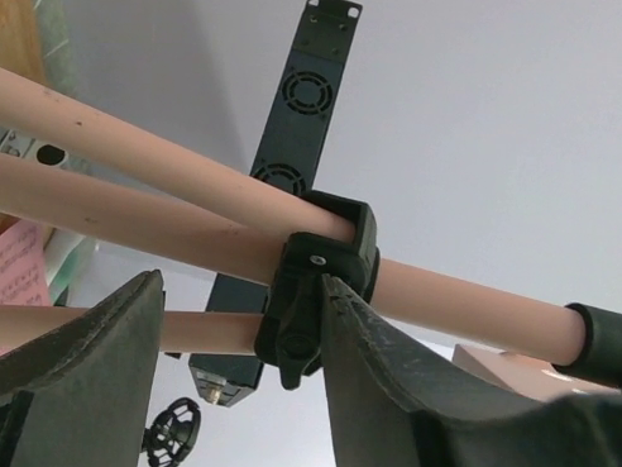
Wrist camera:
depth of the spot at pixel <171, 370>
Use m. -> Close to 0.992 m.
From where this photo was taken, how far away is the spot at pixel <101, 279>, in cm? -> I'd estimate 105.3 cm.
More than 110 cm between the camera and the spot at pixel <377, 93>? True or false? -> false
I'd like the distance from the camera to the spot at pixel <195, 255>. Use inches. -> Maybe 6.7 in.
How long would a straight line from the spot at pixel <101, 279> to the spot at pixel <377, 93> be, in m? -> Approximately 0.695 m.
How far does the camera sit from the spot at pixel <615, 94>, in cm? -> It's roughly 59.4 cm from the lens.
